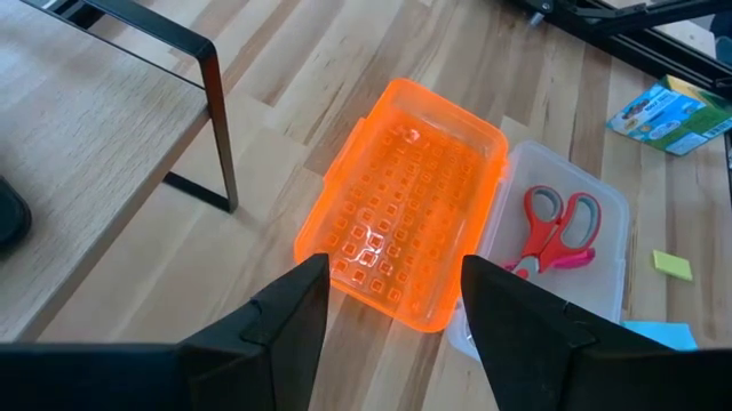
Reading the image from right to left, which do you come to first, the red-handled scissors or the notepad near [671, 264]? the notepad
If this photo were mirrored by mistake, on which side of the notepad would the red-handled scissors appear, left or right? right
